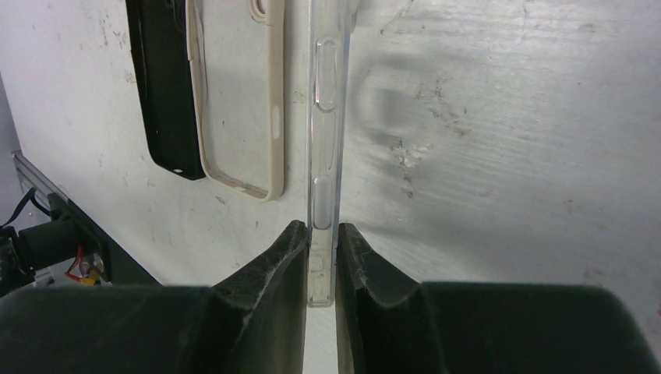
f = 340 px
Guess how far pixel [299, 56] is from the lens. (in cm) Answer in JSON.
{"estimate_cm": 17.8}

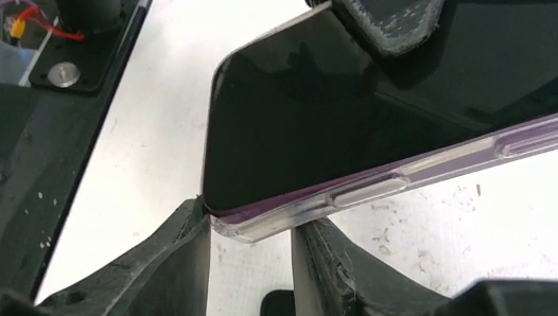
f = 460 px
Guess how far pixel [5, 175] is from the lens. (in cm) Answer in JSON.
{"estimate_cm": 37.8}

